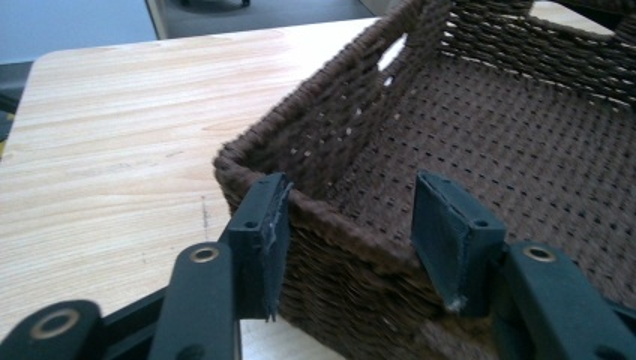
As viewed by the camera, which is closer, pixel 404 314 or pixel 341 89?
pixel 404 314

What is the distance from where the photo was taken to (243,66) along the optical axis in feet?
1.247

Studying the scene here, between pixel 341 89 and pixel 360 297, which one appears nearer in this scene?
pixel 360 297

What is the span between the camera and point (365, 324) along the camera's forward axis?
5.97 inches

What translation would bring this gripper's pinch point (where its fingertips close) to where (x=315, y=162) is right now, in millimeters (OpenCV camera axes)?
(-11, -19, 101)

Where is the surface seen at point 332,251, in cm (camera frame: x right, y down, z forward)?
(0.5, 2.5, 11.6)

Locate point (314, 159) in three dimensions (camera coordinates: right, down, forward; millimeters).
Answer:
(-3, -13, 211)

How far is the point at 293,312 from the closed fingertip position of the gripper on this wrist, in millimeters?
108

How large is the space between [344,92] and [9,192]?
266mm

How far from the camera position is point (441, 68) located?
0.351 metres

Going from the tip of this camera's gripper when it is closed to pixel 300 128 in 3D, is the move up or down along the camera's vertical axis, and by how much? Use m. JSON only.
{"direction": "up", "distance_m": 0.037}

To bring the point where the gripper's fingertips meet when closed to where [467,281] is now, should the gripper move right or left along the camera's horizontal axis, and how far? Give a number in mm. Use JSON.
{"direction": "right", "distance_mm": 24}

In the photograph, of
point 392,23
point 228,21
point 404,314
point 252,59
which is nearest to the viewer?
point 404,314

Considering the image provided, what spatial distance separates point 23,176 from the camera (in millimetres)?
260

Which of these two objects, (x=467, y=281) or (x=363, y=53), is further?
(x=363, y=53)

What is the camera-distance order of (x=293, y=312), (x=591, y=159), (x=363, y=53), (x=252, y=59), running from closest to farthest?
(x=293, y=312) → (x=363, y=53) → (x=591, y=159) → (x=252, y=59)

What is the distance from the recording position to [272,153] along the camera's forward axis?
0.551 ft

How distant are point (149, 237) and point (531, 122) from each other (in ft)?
1.135

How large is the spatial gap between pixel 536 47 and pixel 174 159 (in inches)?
14.47

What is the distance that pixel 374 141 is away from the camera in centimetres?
28.7

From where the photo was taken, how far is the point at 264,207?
8.2 centimetres

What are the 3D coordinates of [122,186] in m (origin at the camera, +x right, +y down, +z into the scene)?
(-0.158, 0.005, 0.260)

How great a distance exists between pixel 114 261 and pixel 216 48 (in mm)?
284

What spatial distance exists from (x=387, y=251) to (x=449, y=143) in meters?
0.224

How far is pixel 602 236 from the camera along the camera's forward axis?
236 mm

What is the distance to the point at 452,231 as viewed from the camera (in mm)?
76

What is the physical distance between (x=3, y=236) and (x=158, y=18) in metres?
1.314
